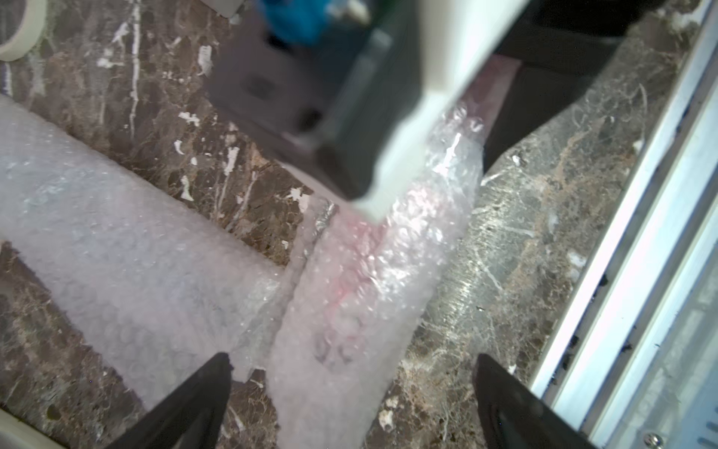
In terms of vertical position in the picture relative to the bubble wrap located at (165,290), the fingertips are further down.
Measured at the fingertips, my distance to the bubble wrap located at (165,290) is 0.135 m.
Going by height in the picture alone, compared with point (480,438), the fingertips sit higher.
